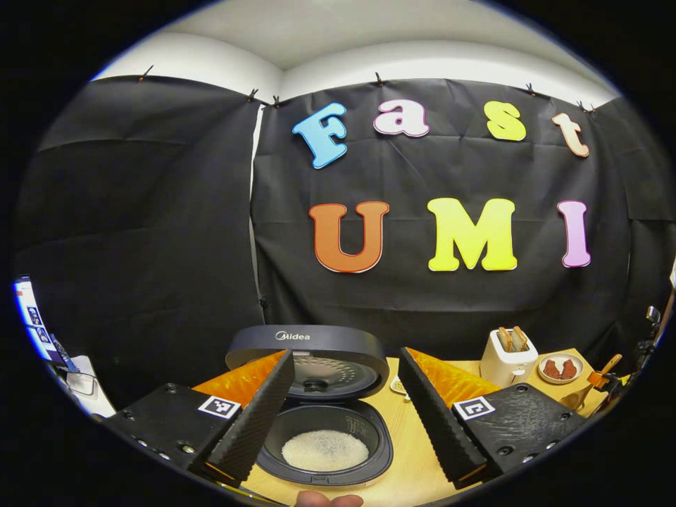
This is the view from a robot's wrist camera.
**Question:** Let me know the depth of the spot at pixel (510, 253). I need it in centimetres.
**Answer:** 60.9 centimeters

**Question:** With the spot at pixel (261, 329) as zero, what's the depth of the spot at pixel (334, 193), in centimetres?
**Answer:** 62.3 centimeters

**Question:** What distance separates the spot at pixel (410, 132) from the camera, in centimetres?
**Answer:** 72.4 centimeters

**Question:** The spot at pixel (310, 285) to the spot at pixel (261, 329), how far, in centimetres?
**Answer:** 64.6 centimeters

